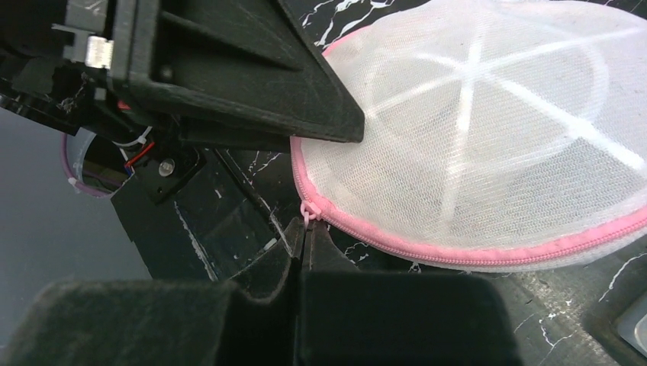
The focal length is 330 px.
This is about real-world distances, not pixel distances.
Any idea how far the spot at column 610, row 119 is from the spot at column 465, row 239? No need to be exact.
~6 cm.
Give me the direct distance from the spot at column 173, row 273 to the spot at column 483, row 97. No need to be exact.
~29 cm.
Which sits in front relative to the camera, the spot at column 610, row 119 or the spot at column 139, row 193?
The spot at column 610, row 119.
